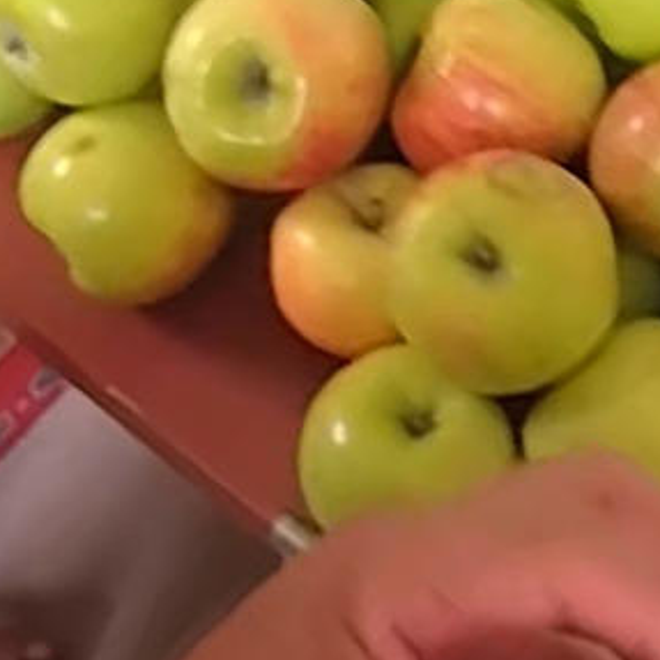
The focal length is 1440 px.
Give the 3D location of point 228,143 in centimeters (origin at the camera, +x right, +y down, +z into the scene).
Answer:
(-3.0, -5.5, 42.6)

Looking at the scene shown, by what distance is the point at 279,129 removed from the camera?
42.3 centimetres

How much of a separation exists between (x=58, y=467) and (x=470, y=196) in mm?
580

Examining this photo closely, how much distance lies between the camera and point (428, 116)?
1.375ft

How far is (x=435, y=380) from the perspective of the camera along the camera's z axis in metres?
0.410

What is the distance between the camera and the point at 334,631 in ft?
0.885

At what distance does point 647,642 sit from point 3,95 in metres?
0.334

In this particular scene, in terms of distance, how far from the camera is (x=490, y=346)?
39.4 cm

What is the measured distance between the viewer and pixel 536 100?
0.411 meters

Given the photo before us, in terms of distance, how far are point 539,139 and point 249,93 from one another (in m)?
0.086

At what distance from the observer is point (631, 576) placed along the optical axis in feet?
0.809

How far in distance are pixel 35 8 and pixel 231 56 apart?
0.067 metres

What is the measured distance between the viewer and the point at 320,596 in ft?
0.891

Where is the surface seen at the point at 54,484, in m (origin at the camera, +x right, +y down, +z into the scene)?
(-0.171, 0.095, 0.913)

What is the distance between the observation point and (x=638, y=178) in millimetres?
402

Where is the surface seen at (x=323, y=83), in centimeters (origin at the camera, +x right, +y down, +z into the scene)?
(-0.2, -7.2, 41.7)
